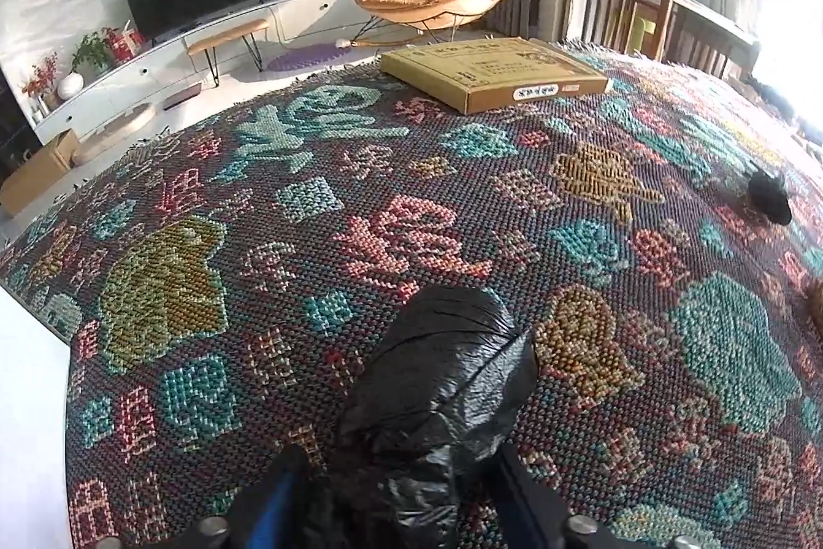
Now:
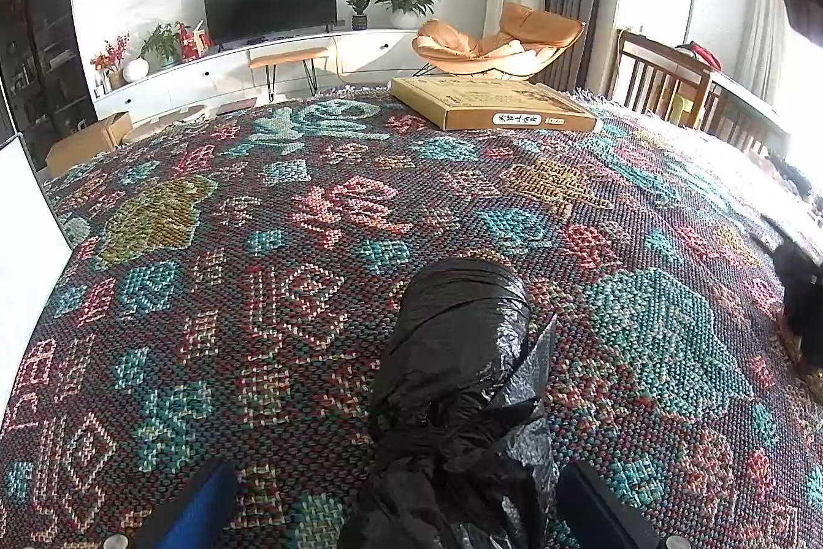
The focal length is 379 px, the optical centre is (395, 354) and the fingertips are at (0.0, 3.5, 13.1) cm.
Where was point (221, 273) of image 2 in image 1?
[291, 368]
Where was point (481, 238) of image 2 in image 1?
[566, 270]
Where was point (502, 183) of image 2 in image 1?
[556, 183]
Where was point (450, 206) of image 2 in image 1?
[520, 227]
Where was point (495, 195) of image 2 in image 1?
[558, 204]
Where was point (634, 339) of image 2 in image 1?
[716, 365]
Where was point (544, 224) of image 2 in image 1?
[614, 237]
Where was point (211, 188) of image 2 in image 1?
[219, 233]
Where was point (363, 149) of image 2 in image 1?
[388, 153]
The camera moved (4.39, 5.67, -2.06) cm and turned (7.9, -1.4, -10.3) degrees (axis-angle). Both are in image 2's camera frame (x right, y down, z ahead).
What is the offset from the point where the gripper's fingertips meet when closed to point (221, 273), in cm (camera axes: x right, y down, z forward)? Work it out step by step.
In image 1: (291, 368)
Lens distortion: significant, but it mostly cancels in the depth
With the camera's turn undone = (291, 368) rotated by (-7.9, 1.4, 10.3) degrees = (294, 402)
Disparity in y = 402 - 273 = 129 px
Pixels from centre = 402 - 354 = 48 px
Depth = (focal length * move down - pixels from centre * move ahead) / disparity = (379 * 5.67 - 48 * (-2.06)) / 129 = (2148.93 - (-98.88)) / 129 = 2247.81 / 129 = 17.4 cm
Right of the camera ~ -8.8 cm
Down from the camera ~ -4.1 cm
From the fingertips = (right, down, depth) - fingertips = (-8.8, -4.1, 17.4) - (0.0, 3.5, 13.1) = (-8.8, -7.6, 4.3) cm
Between the fingers? no
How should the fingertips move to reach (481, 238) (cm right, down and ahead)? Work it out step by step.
In image 1: (566, 270)
Lens distortion: significant, but it mostly cancels in the depth
With the camera's turn undone = (566, 270) rotated by (-7.9, 1.4, 10.3) degrees = (582, 355)
Disparity in y = 355 - 238 = 117 px
Pixels from centre = 355 - 354 = 1 px
Depth = (focal length * move down - pixels from centre * move ahead) / disparity = (379 * 5.67 - 1 * (-2.06)) / 117 = (2148.93 - (-2.06)) / 117 = 2150.99 / 117 = 18.4 cm
Right of the camera ~ 4.4 cm
Down from the camera ~ -5.9 cm
From the fingertips = (right, down, depth) - fingertips = (4.4, -5.9, 18.4) - (0.0, 3.5, 13.1) = (4.4, -9.4, 5.3) cm
Between the fingers? no
